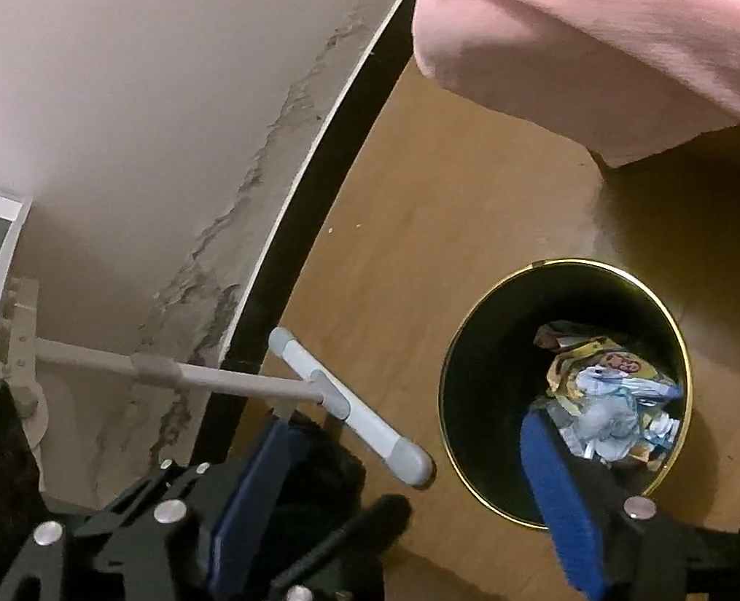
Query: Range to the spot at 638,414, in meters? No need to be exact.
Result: Depth: 0.43 meters.
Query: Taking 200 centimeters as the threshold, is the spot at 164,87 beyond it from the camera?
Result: no
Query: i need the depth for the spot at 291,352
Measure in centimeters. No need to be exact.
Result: That's 96 centimeters.
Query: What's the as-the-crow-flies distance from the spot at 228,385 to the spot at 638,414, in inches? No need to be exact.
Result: It comes to 23 inches.
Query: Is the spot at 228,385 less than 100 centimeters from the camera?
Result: yes
